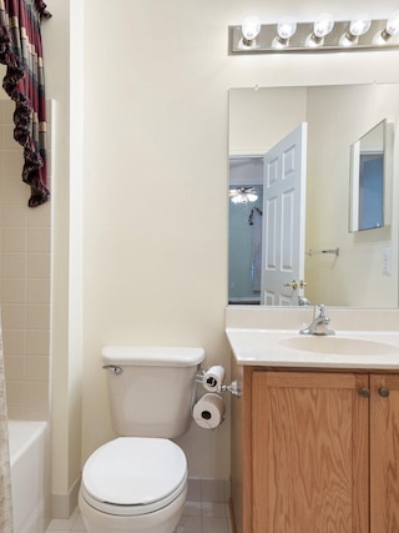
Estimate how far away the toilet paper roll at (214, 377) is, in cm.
149.9
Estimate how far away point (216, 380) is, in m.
1.504
